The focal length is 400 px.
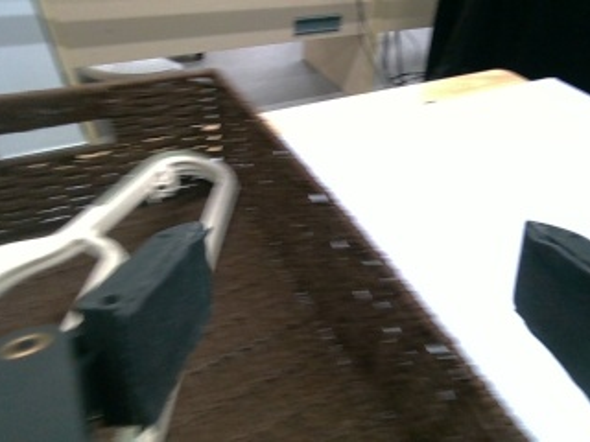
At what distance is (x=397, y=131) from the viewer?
51.2cm

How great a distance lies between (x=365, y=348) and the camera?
0.742ft

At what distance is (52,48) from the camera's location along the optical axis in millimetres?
1207

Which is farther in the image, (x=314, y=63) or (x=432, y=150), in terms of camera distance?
(x=314, y=63)

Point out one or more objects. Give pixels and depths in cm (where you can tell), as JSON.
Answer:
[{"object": "basket", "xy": [318, 304], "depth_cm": 28.1}, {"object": "white table", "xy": [483, 166], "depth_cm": 46.4}, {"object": "hanger", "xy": [222, 196]}]

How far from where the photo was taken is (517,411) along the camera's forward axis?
25.2 centimetres

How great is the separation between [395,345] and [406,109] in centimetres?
44.1

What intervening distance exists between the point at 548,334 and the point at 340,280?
15.1 centimetres

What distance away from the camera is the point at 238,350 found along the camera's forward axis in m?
0.276

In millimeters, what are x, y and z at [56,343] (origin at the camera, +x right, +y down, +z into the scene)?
(-37, 19, 65)

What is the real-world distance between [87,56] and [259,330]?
132.6 cm

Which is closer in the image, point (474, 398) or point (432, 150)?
point (474, 398)

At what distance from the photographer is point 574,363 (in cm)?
7.6

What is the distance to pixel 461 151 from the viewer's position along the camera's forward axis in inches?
19.06

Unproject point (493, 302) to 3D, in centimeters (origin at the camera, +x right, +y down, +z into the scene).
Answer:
(16.2, 6.7, 31.7)

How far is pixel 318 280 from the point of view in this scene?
0.265m

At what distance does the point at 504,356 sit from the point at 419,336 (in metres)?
0.159

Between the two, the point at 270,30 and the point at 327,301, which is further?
the point at 270,30
